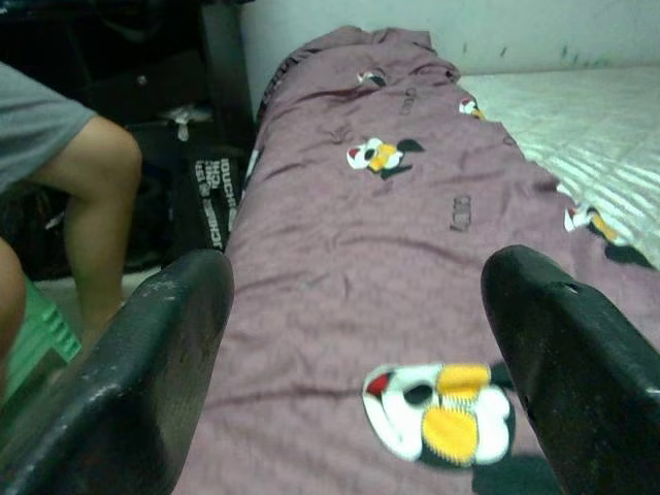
Prompt: From this vantage point, how far off is point <501, 158>?
Response: 65.1 cm

Prompt: Could you figure out which of point <131, 15> and point <529, 169> is farther away?
Response: point <131, 15>

Prompt: Distance between point <191, 403> and point <236, 166> please
Response: 98.8 cm

Prompt: How far is point <191, 403> from me, looking through this camera?
Response: 7.6 cm

Prompt: please estimate depth for point <13, 225>
Response: 102.7 cm

Prompt: I'd like the distance from the camera to point <236, 166>.
Response: 101.6 cm

Prompt: How distant is point <131, 15> from point <501, 158>?
Response: 77.8 cm

